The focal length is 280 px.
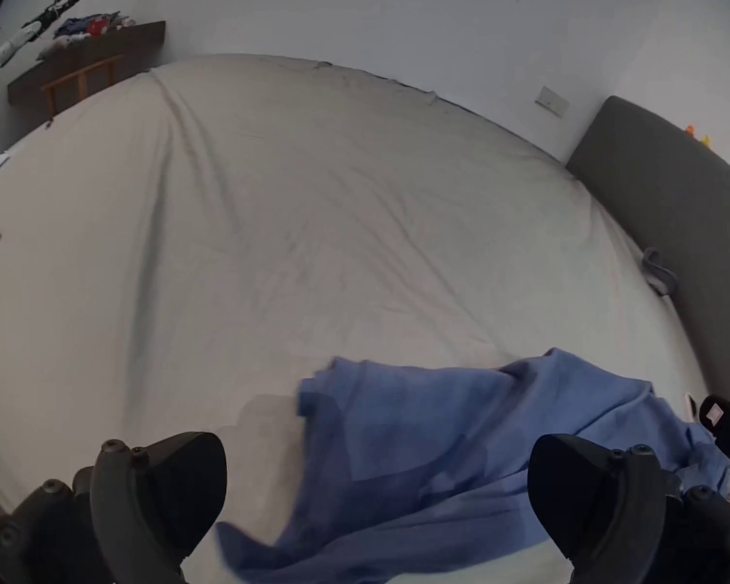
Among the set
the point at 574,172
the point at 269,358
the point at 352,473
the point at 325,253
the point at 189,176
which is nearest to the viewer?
the point at 352,473

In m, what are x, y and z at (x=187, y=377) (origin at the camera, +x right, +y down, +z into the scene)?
(-0.109, 0.051, 0.142)

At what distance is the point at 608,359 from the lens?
0.811 feet

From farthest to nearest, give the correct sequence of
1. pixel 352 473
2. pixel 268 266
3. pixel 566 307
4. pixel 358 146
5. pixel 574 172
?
pixel 574 172
pixel 358 146
pixel 566 307
pixel 268 266
pixel 352 473

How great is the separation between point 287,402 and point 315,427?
0.02 meters

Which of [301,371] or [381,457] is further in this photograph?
[301,371]

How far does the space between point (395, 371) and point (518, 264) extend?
0.23 m

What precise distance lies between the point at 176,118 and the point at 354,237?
1.375 feet

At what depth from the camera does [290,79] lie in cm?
63.4

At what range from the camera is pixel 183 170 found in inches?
10.25

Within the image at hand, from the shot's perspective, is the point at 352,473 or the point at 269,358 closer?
the point at 352,473

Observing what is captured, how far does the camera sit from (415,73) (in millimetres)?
982

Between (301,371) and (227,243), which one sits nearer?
(301,371)

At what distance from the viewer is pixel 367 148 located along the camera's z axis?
39.7 cm

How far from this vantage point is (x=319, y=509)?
0.379 ft

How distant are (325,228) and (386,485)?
0.697 ft

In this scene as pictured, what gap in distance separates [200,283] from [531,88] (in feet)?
4.92

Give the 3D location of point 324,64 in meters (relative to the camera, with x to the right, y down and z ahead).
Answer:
(-0.188, -0.974, 0.924)

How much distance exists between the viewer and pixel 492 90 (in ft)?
3.20

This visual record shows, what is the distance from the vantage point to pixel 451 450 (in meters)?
0.15

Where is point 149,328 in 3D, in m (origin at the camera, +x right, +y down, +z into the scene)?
(-0.147, 0.024, 0.152)

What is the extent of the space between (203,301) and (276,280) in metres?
0.06

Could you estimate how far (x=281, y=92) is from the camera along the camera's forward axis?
524mm
